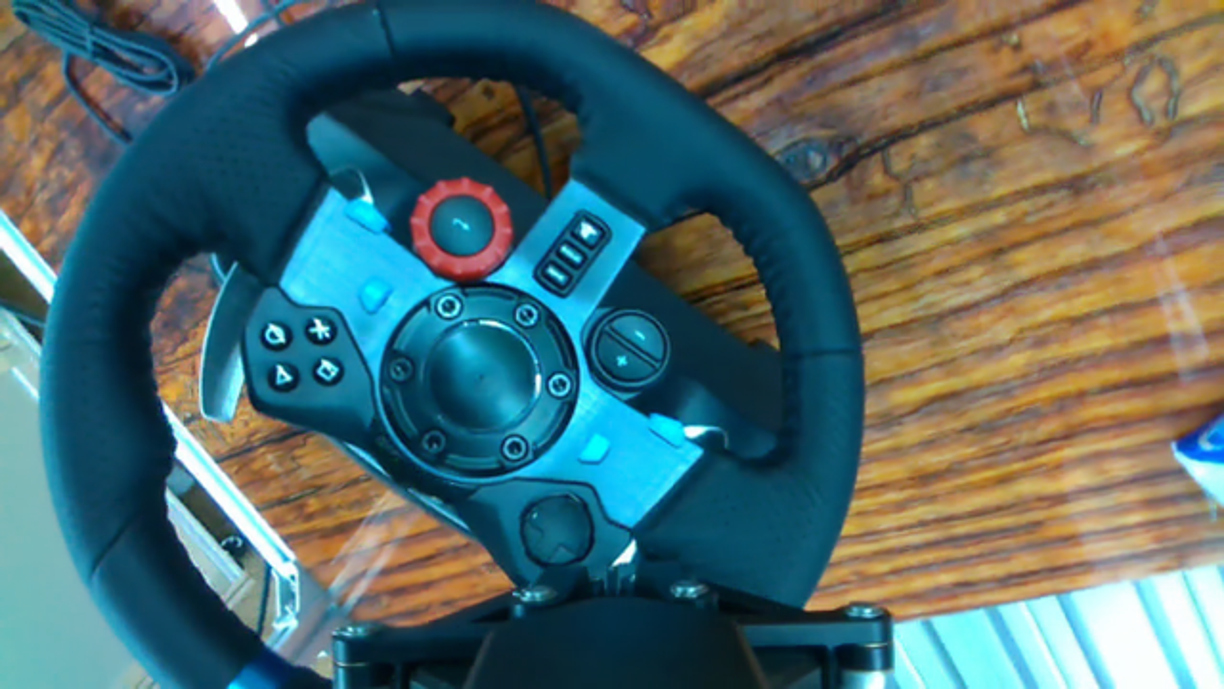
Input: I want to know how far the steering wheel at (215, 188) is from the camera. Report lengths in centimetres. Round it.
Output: 29 cm.
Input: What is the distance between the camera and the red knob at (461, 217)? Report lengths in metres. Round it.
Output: 0.31 m.
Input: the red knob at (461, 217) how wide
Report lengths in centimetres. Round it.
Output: 3 cm.
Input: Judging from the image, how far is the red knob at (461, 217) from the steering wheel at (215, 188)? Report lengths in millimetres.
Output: 81 mm.
